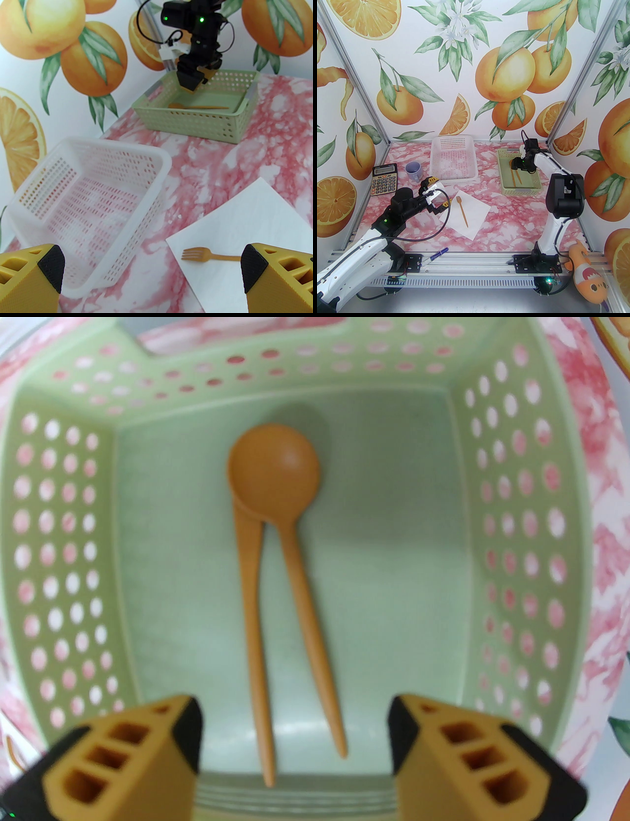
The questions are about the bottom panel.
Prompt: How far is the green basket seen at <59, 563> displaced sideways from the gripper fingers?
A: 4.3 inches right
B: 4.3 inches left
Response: B

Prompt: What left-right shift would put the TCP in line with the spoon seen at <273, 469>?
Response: 0.5 inches left

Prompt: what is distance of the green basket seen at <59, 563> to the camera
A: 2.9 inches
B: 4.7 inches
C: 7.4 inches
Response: B

